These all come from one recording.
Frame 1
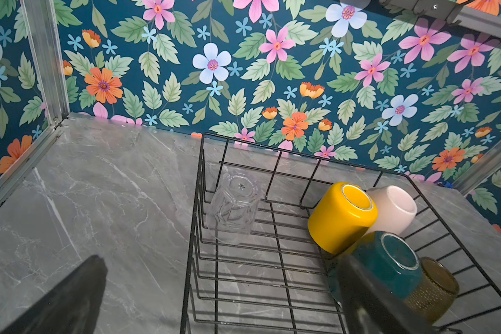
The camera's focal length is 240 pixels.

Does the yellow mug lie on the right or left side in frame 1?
right

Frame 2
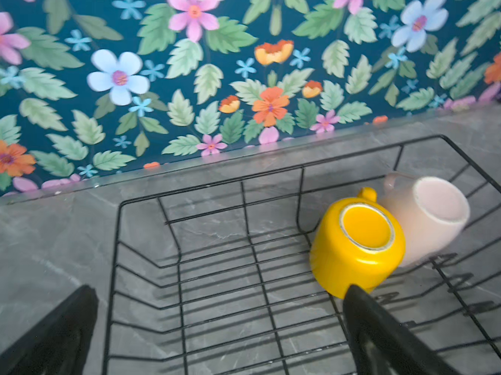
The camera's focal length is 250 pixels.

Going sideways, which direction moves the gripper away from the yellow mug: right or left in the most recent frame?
left

